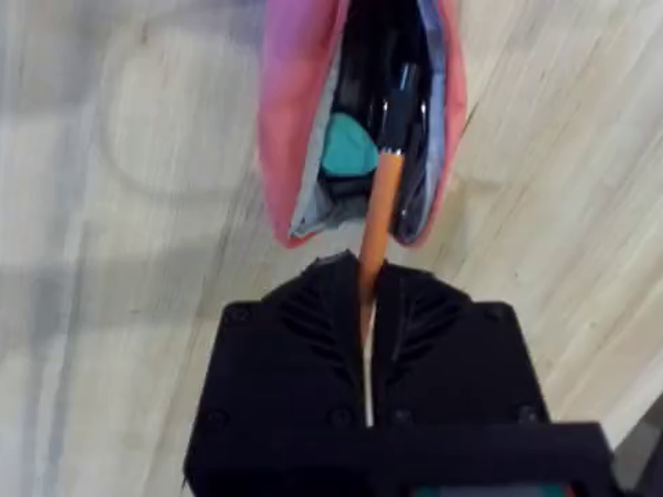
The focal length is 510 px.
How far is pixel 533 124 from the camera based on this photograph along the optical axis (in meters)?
0.346

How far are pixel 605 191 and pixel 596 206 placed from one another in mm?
14

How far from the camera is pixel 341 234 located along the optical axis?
379mm

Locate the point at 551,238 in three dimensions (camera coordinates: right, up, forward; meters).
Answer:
(0.175, 0.008, 0.391)

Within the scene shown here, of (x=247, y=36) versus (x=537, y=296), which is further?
(x=537, y=296)

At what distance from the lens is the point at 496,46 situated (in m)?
0.319

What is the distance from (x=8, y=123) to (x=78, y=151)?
4.1 centimetres

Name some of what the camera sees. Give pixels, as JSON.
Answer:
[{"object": "orange pen", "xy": [381, 207]}]

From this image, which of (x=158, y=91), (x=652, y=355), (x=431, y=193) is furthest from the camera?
(x=652, y=355)

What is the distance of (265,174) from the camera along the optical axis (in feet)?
0.924

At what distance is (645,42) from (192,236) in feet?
1.116

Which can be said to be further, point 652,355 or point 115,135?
point 652,355

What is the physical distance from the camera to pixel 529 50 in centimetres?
32.1

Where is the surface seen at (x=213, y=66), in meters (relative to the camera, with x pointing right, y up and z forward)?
(-0.073, 0.113, 0.318)

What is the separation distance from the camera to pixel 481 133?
1.138ft

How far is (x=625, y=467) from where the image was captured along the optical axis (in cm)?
158.2

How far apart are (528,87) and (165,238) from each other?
0.904 ft

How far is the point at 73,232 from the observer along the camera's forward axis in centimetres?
36.8
